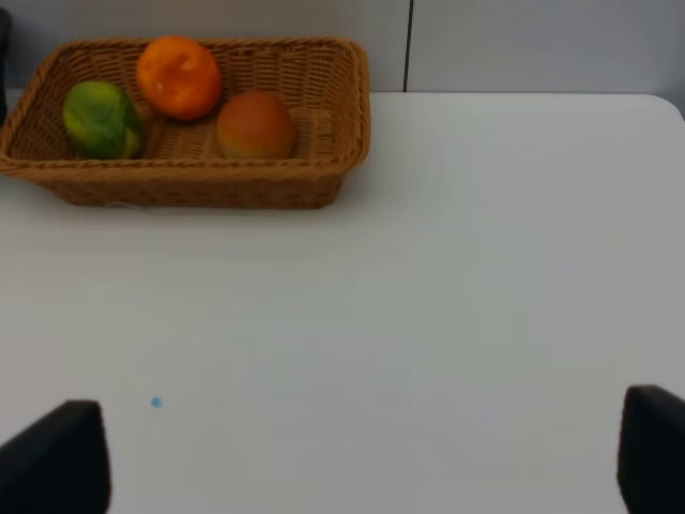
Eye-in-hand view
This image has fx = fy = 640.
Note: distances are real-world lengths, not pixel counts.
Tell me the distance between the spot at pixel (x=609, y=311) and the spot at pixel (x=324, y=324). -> 8.2 in
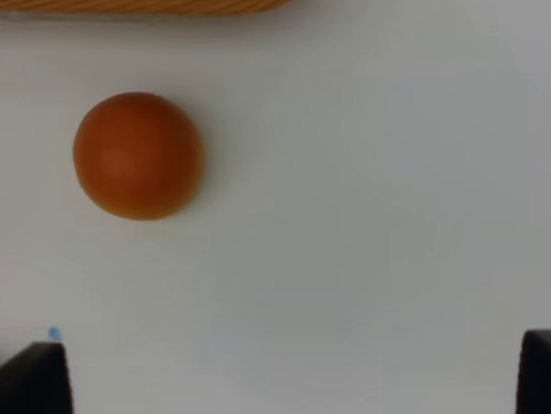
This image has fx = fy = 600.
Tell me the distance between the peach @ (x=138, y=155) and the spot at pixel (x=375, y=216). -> 5.3 in
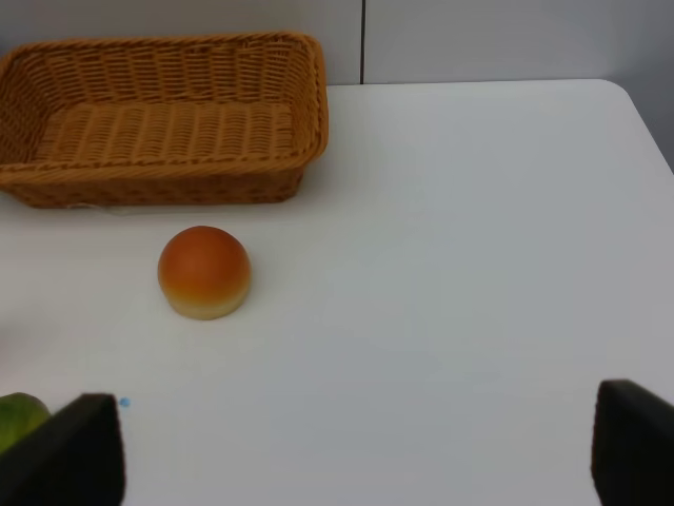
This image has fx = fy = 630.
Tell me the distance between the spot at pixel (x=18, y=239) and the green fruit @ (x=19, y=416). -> 8.4 in
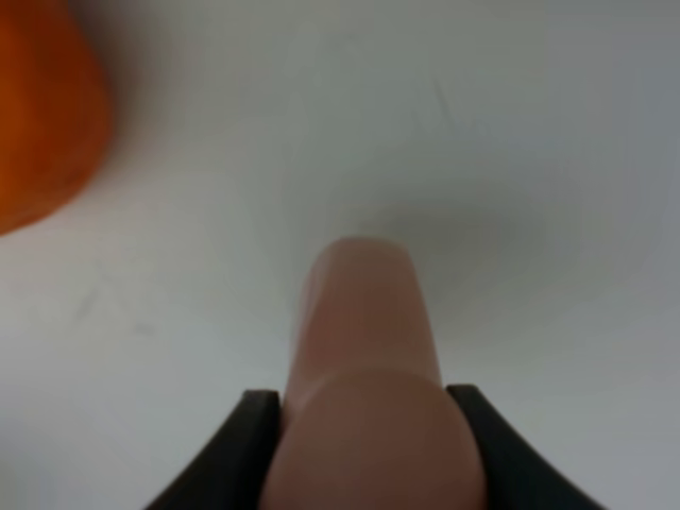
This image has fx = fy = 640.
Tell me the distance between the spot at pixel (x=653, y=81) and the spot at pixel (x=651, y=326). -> 2.7 in
